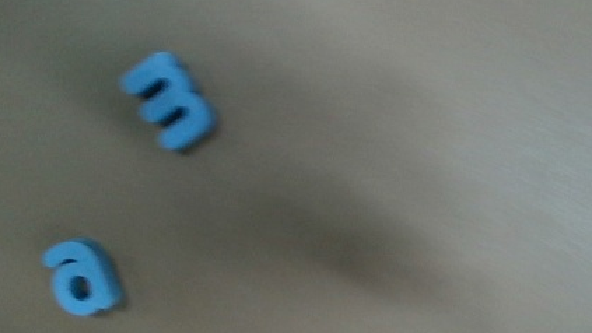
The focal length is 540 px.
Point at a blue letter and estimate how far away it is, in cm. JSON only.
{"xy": [174, 105], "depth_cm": 22.0}
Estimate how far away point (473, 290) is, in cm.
23.0
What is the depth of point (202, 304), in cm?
23.6
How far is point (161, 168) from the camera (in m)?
0.231
